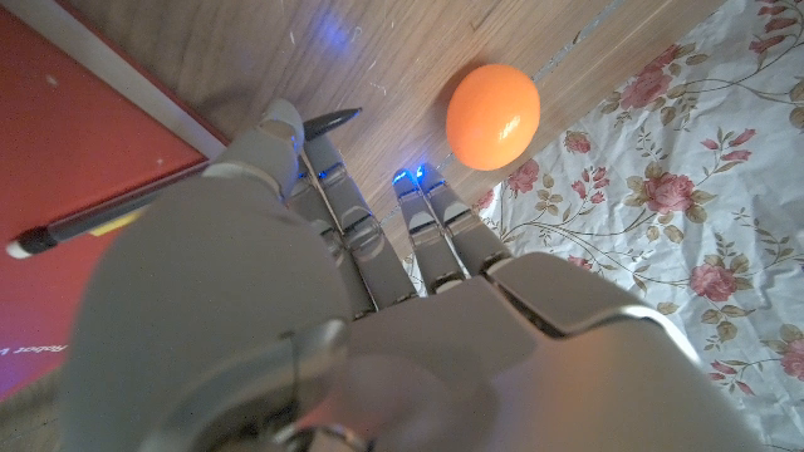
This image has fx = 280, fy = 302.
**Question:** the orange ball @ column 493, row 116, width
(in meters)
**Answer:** Around 0.070 m.

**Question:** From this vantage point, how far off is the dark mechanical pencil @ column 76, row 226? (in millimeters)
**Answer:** Around 119 mm.

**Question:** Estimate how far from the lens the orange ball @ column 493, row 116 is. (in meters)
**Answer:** Around 0.208 m.

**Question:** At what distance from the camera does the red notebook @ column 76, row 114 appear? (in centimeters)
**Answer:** Around 9.0 cm.

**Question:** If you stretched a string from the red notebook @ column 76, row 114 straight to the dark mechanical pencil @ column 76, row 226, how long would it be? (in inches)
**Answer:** Around 2.2 in.

